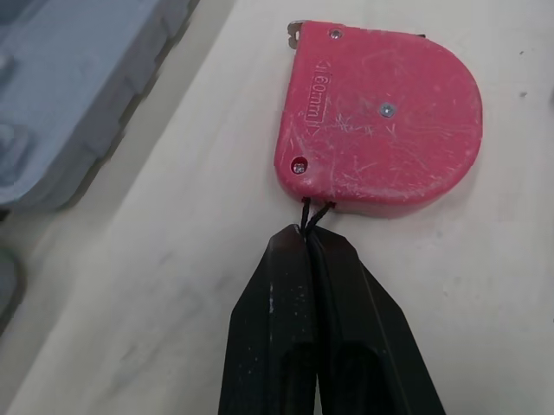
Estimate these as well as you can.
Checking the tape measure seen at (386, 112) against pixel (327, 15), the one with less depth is the tape measure seen at (386, 112).
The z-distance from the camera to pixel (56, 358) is 9.9 cm.
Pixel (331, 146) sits 9.7 cm from the camera.
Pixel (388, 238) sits 10.5 cm from the camera.
